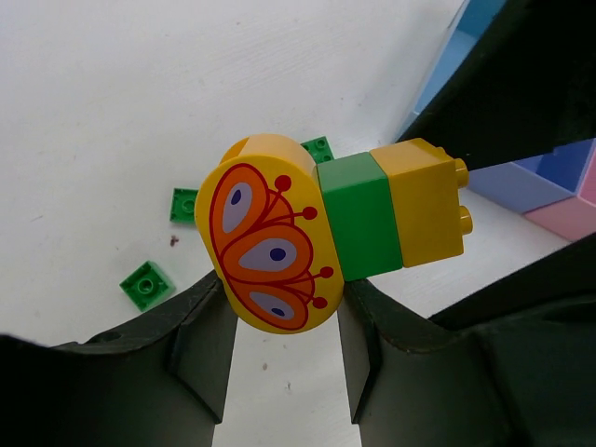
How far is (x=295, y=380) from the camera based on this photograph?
0.32m

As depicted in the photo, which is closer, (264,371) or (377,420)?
(377,420)

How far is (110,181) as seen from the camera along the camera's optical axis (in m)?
0.35

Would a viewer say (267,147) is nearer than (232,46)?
Yes

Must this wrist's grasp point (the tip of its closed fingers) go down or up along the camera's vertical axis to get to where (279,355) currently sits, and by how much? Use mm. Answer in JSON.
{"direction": "down", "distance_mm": 97}

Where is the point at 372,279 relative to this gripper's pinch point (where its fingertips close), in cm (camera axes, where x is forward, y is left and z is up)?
(19.1, -7.3, -3.1)

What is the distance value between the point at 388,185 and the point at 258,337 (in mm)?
258

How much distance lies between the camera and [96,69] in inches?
14.52

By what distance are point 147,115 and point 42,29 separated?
150 millimetres

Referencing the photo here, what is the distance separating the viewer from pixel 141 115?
361 millimetres

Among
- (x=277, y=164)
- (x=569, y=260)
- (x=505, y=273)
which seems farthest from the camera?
(x=505, y=273)

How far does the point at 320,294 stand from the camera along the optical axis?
119 mm

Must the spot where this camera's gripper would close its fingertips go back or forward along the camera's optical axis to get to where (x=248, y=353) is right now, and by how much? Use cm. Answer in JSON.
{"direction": "forward", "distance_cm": 17.4}

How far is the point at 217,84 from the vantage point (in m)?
0.37

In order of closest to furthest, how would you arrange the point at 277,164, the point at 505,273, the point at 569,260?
1. the point at 569,260
2. the point at 277,164
3. the point at 505,273

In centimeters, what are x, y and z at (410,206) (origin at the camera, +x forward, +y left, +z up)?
(10.4, -3.1, 0.6)

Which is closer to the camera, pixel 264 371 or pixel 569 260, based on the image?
pixel 569 260

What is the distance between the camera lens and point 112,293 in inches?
12.92

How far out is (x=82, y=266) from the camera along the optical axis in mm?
331

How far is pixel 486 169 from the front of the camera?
314mm

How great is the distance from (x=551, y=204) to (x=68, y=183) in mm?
442

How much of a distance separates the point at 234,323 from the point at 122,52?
358 millimetres

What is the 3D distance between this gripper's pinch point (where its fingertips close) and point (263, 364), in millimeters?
204

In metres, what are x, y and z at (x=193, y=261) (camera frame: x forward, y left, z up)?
(0.337, 0.099, -0.030)

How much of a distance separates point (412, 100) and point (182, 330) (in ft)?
1.19

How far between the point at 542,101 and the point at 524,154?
0.02 metres

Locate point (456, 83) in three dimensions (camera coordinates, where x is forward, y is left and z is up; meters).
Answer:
(0.116, -0.050, 0.047)
